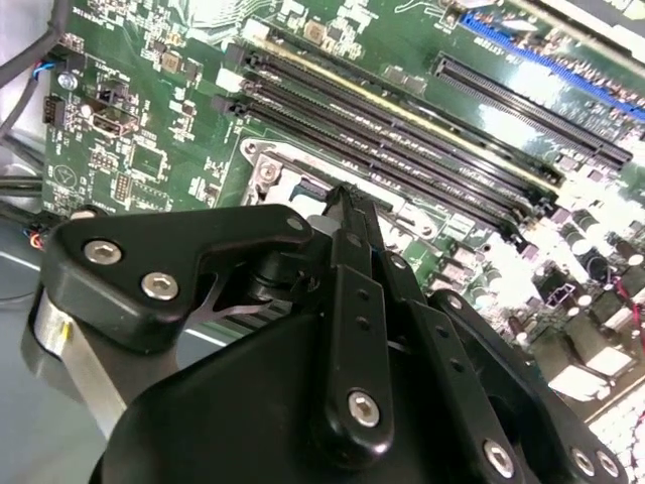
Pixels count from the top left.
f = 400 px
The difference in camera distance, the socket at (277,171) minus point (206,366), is 119 millimeters.
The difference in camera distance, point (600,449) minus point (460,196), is -101 millimeters.
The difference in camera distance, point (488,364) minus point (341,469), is 45 millimeters.
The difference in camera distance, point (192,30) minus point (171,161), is -31 millimeters.
